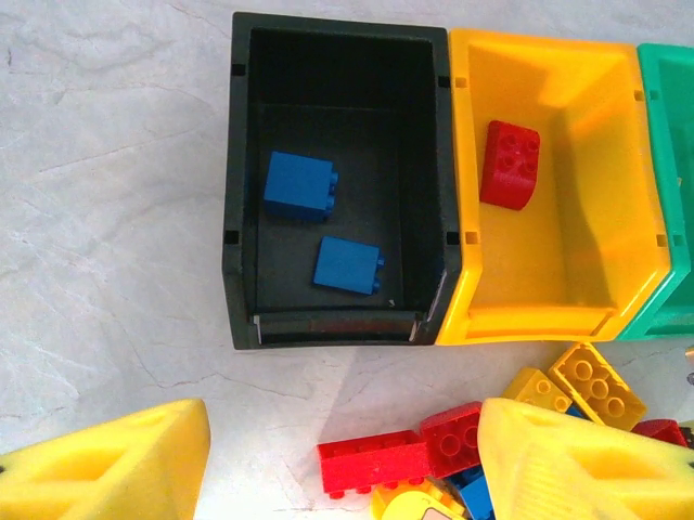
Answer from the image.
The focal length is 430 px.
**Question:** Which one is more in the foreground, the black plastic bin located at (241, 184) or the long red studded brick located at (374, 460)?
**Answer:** the black plastic bin

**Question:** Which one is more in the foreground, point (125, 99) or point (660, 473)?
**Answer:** point (660, 473)

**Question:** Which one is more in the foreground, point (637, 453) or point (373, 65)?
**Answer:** point (637, 453)

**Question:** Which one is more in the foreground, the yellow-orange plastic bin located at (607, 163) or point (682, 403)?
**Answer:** the yellow-orange plastic bin located at (607, 163)

